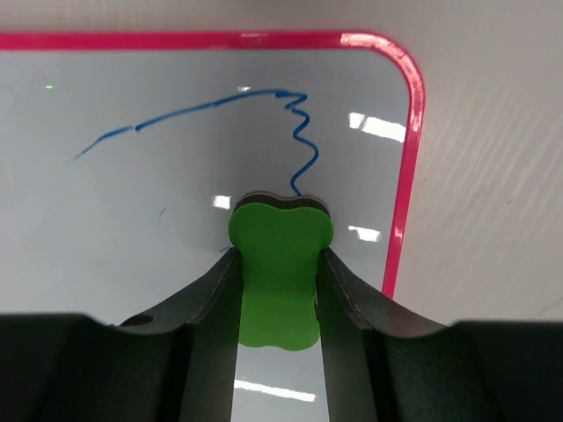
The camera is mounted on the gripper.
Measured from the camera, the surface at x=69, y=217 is 15 centimeters away.
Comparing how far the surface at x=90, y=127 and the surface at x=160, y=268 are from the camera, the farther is the surface at x=160, y=268.
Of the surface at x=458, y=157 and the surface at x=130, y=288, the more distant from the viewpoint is the surface at x=130, y=288.
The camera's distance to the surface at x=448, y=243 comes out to 16 centimeters.
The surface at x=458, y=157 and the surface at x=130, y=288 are 16 centimeters apart.
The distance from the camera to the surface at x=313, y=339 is 15 centimeters.
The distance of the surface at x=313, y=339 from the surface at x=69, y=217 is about 12 centimeters.
